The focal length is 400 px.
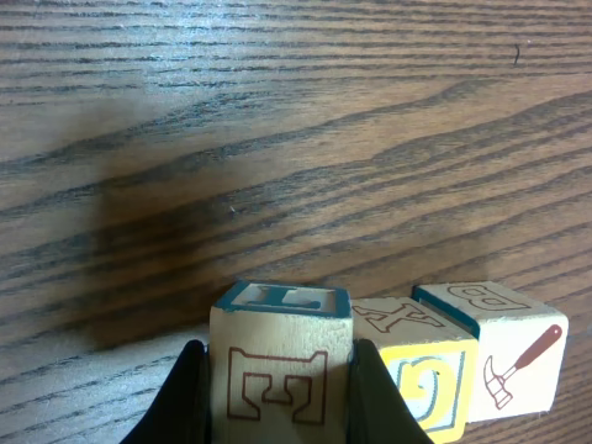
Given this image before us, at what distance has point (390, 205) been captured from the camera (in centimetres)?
12.3

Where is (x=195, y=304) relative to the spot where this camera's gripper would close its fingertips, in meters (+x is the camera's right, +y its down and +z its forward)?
(-0.021, -0.011, 0.014)

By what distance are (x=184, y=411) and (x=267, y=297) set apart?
33 mm

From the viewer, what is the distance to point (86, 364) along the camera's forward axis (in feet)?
0.34

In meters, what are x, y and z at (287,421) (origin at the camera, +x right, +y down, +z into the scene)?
(-0.002, 0.040, 0.081)

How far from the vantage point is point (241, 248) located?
0.363 ft

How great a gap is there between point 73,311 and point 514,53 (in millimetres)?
149

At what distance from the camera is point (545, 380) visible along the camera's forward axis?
11.2cm

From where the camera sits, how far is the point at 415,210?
0.13 metres

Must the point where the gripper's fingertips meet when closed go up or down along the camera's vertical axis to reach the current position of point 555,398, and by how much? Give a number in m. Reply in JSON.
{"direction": "down", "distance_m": 0.037}

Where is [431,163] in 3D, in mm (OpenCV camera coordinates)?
(41, -18, 125)

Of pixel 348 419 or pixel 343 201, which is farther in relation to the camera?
pixel 343 201

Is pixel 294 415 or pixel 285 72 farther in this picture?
pixel 285 72

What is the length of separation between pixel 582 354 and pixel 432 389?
4.10 inches

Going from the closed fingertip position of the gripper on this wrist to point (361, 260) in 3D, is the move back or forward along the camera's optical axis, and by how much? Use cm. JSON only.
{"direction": "forward", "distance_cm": 2.9}

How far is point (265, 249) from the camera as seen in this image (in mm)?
113

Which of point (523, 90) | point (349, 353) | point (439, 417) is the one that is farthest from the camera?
point (523, 90)

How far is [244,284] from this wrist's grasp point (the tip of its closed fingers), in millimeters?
23

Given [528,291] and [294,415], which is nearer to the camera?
[294,415]

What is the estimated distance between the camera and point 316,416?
8.1 cm

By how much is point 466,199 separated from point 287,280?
2.52 inches

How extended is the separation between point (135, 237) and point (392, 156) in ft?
0.25

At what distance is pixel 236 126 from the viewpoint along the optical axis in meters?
0.10

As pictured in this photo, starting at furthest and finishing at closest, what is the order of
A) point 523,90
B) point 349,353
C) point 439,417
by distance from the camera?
point 523,90 → point 439,417 → point 349,353

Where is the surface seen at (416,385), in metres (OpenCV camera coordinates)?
(0.029, 0.040, 0.099)

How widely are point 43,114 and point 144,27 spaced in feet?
0.10

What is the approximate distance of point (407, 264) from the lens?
0.425 feet
